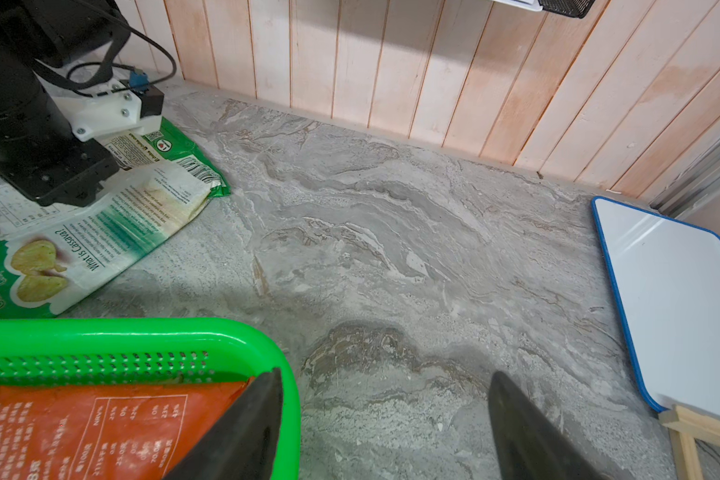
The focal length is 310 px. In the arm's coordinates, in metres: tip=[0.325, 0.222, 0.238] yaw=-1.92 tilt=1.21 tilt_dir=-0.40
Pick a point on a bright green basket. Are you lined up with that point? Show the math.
Bright green basket: at (122, 349)
Where the gripper would land, going straight down: (347, 470)
Gap right in the image ≈ -0.161 m
Gap up in the image ≈ 0.049 m
Image right, in the arm's axes = (cos(yaw), sin(yaw)) = (cos(-1.92), sin(-1.92)) = (-0.342, -0.940)
Image up, in the arm's axes = (-sin(yaw), cos(yaw)) = (0.940, -0.342)
Move = gap right · image right + gap up · image up = -0.161 · (-0.342, -0.940) + 0.049 · (0.940, -0.342) = (0.101, 0.135) m
New position = tip + move = (0.325, 0.222) + (0.101, 0.135) = (0.426, 0.357) m
Distance to move = √(0.101² + 0.135²) = 0.169 m
Lined up (within 0.02 m)? 0.169 ≥ 0.02, so no
